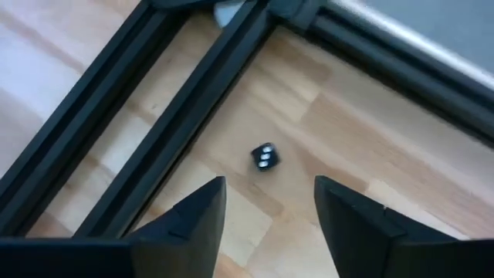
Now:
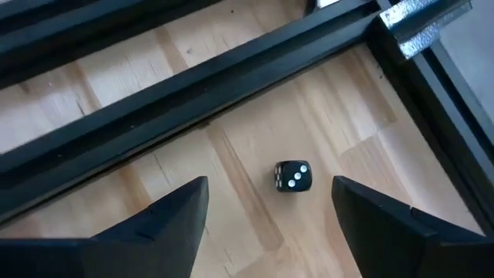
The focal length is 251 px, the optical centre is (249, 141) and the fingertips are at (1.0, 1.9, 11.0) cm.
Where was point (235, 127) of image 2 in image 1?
[214, 140]
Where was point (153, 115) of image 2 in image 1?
[149, 164]
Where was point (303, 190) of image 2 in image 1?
[275, 164]
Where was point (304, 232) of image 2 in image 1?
[295, 192]
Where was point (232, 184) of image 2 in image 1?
[228, 184]
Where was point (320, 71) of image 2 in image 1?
[255, 67]
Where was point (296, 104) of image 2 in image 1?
[248, 102]
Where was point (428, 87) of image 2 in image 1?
[337, 39]
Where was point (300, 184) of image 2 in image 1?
[271, 161]
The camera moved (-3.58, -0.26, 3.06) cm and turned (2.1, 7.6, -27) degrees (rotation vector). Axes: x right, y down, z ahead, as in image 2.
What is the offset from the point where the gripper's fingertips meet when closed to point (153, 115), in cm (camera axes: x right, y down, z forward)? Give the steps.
In image 1: (149, 164)
Lens distortion: small
Without the rotation = (149, 164) rotated by (-2.1, -7.6, 27) degrees = (107, 116)
Shift in x = 107 - 153 = -46 px
Pixels from centre = 107 - 249 = -142 px
Depth = (focal length × move right - pixels from centre × move ahead) / shift = (251 × (-3.58) - (-142) × 3.06) / (-46) = (-898.58 - (-434.52)) / (-46) = -464.06 / (-46) = 10.1 cm
Right of the camera = (x - centre x) × depth / focal length = (153 - 249) × 10.1 / 251 = -3.9 cm
Down from the camera = (y - centre y) × depth / focal length = (115 - 141) × 10.1 / 251 = -1.0 cm
Offset = (right, down, depth) - fingertips = (-3.9, -1.0, 10.1) - (1.0, 1.9, 11.0) = (-4.9, -2.9, -0.9) cm
If I closed now, would that point be between the fingertips? no
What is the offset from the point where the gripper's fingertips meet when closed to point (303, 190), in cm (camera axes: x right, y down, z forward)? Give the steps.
In image 1: (275, 164)
Lens distortion: small
Without the rotation = (275, 164) rotated by (-2.1, -7.6, 27) degrees = (227, 175)
Shift in x = 227 - 303 = -76 px
Pixels from centre = 227 - 249 = -22 px
Depth = (focal length × move right - pixels from centre × move ahead) / shift = (251 × (-3.58) - (-22) × 3.06) / (-76) = (-898.58 - (-67.32)) / (-76) = -831.26 / (-76) = 10.9 cm
Right of the camera = (x - centre x) × depth / focal length = (303 - 249) × 10.9 / 251 = 2.3 cm
Down from the camera = (y - centre y) × depth / focal length = (190 - 141) × 10.9 / 251 = 2.1 cm
Offset = (right, down, depth) - fingertips = (2.3, 2.1, 10.9) - (1.0, 1.9, 11.0) = (1.3, 0.2, -0.1) cm
If I closed now, would that point be between the fingertips? yes
